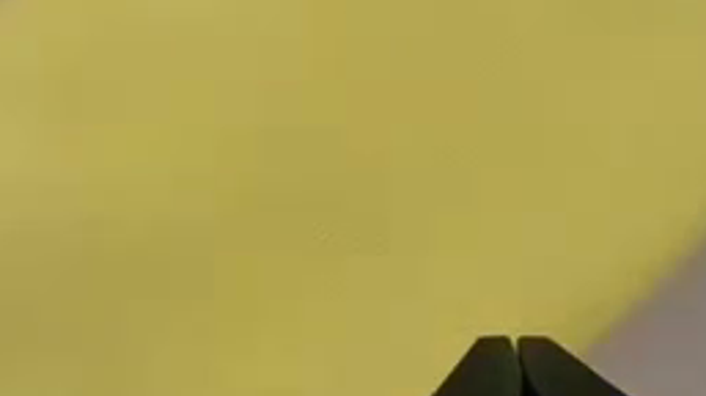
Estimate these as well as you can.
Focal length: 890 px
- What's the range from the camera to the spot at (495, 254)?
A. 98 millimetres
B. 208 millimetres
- B
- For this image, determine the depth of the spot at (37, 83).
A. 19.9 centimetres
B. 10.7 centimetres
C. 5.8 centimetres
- A
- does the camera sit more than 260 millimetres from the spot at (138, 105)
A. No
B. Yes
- A
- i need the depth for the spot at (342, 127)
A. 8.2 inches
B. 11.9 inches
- A
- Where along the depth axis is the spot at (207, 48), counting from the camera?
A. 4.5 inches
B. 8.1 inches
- B
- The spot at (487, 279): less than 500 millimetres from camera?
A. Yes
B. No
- A
